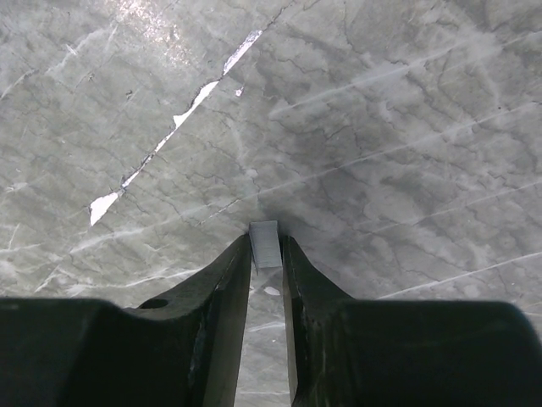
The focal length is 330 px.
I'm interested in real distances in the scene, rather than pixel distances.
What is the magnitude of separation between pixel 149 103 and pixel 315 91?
60mm

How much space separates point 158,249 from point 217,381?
81 millimetres

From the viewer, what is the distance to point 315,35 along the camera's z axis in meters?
0.108

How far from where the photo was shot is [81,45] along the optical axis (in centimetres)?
11.0

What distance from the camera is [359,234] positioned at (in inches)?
5.79

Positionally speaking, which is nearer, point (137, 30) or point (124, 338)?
point (124, 338)

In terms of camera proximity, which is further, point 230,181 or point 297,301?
point 230,181

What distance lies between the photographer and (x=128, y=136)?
0.127 meters

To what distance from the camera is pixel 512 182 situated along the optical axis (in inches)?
5.22

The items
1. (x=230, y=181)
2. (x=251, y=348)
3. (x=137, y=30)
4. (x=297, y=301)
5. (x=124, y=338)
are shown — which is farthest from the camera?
(x=251, y=348)

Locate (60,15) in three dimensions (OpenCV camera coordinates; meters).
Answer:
(-0.070, -0.060, 0.106)

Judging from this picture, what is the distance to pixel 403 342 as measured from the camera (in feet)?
0.102

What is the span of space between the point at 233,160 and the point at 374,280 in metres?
0.089

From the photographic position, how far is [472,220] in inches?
5.60

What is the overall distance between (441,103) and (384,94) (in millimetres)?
21

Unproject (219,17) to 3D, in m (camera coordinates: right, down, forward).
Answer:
(-0.018, -0.059, 0.105)

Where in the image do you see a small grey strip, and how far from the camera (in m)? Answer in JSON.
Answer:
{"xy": [266, 237], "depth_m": 0.147}

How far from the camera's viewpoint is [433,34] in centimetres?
10.6
